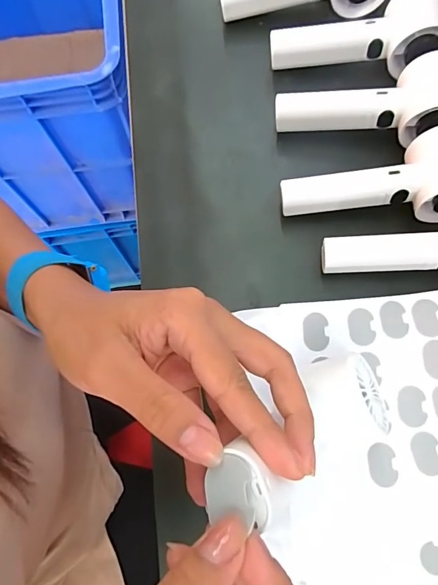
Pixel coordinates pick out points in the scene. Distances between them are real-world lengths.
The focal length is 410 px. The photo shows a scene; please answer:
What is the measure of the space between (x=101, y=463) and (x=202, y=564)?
31.1 centimetres

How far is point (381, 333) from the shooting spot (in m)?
0.31

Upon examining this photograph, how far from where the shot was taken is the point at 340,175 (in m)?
0.32

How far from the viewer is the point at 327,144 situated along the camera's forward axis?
37.2cm

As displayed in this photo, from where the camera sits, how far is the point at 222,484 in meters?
0.15

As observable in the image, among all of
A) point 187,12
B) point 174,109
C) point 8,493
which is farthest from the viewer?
point 187,12

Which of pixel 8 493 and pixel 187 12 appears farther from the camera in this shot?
pixel 187 12

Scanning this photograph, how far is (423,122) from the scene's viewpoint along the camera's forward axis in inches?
12.95

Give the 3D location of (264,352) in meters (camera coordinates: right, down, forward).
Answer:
(0.021, 0.027, 0.181)

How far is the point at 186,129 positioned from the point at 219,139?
3.2 cm

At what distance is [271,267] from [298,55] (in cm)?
19.8

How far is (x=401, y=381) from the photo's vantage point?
0.30 meters

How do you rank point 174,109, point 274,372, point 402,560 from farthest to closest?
point 174,109, point 402,560, point 274,372

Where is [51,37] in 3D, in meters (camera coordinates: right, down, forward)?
(-0.374, -0.571, 0.938)

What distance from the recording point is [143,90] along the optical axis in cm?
39.2

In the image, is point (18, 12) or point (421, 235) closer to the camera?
point (421, 235)

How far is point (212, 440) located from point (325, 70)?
1.218ft

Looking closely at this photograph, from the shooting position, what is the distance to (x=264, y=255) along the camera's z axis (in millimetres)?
336

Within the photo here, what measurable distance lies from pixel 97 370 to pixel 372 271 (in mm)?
232

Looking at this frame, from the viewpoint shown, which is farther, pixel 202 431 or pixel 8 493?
pixel 8 493

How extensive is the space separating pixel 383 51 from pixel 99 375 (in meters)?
0.37

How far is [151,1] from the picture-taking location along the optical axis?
44.8cm

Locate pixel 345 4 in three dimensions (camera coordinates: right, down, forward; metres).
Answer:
(0.124, -0.279, 0.396)
